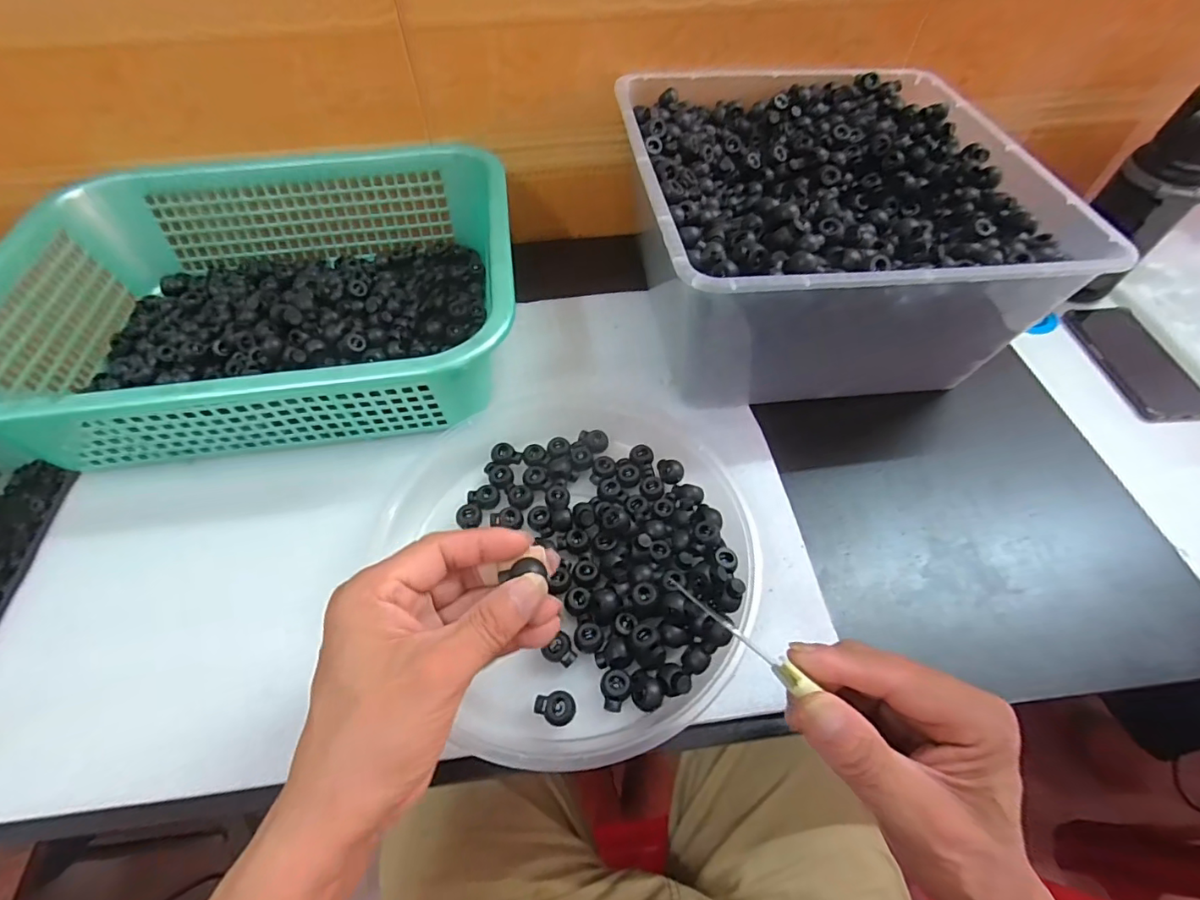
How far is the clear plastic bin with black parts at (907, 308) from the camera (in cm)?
45.4
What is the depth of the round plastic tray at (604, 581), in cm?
35.4
